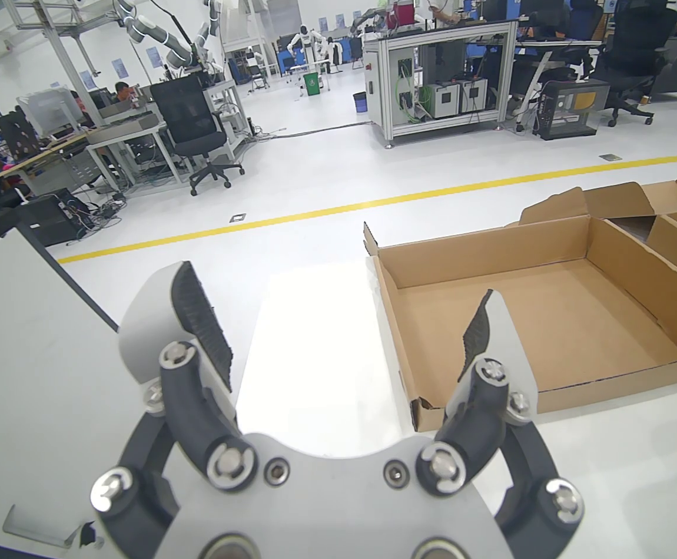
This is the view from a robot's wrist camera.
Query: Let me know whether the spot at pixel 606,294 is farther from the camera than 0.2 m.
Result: yep
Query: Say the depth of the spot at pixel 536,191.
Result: 1.86 m
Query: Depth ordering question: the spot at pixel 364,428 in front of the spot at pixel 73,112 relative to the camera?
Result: yep
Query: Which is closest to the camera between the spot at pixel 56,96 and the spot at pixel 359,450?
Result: the spot at pixel 359,450
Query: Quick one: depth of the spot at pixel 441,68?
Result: 2.91 m
